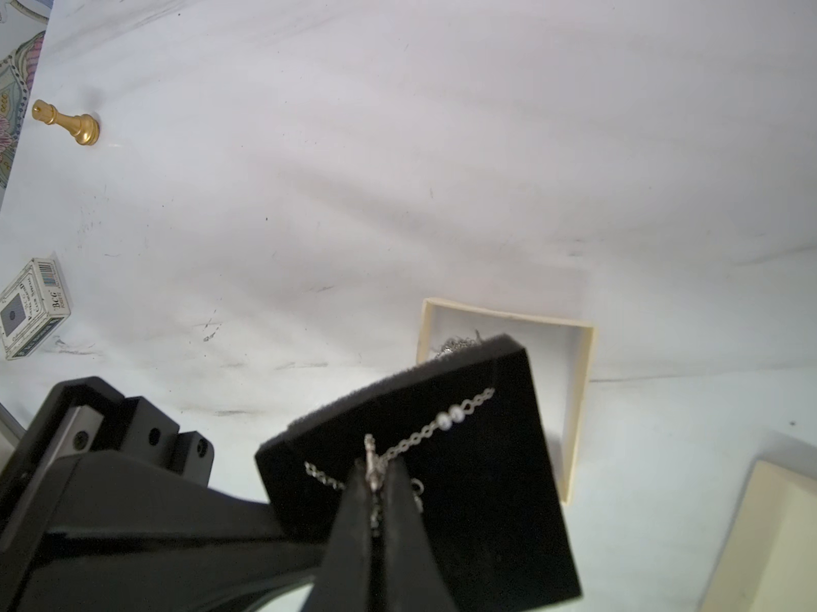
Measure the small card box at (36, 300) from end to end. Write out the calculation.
True size ≈ 9.4 cm
Edge pixels: (0, 337), (60, 277)
Apparent size = √((60 - 0)² + (337 - 277)²) = 85 px
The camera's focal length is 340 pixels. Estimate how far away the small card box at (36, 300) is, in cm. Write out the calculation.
Depth = focal length · true size / apparent size = 340 · 9.4 / 85 = 37.6 cm
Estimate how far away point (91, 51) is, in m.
0.36
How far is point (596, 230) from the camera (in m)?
0.20
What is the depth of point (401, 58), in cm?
24.2
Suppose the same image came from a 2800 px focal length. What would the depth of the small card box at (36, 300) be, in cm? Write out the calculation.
Depth = focal length · true size / apparent size = 2800 · 9.4 / 85 = 309.6 cm
